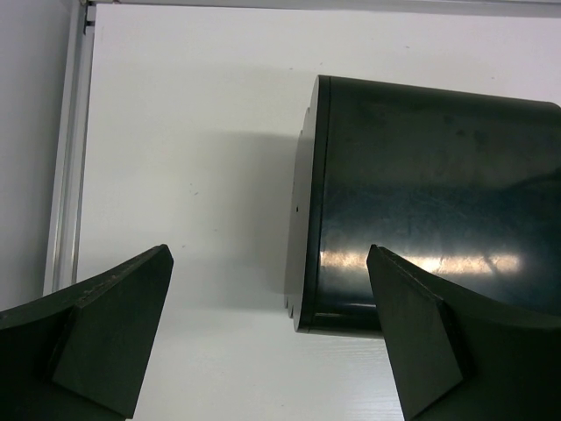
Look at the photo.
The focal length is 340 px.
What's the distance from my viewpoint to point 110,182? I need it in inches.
15.9 in.

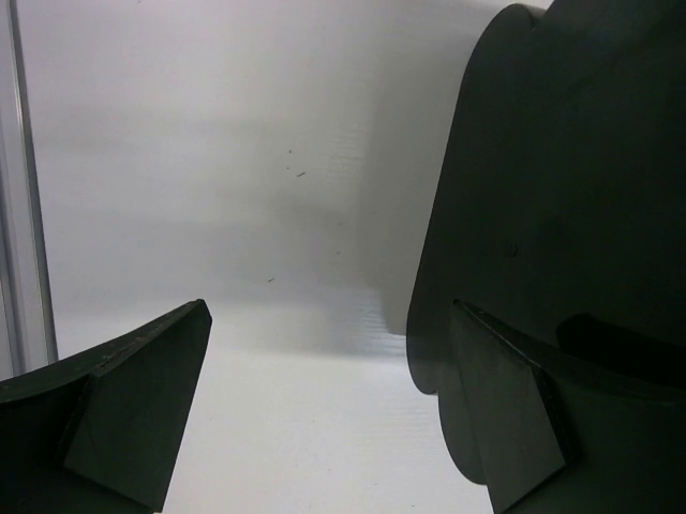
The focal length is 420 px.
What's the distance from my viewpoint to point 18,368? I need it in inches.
9.5 in.

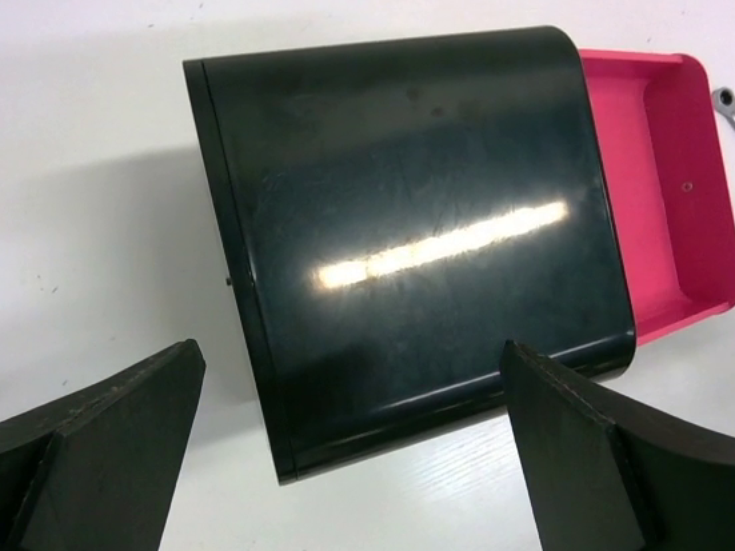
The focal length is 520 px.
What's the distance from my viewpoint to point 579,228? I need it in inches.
10.0 in.

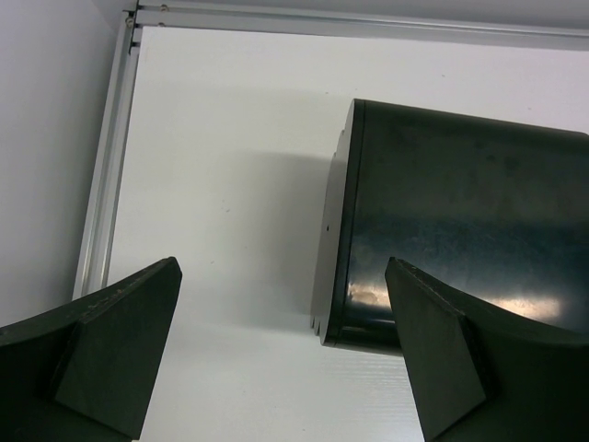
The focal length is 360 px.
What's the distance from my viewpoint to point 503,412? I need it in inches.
2.7 in.

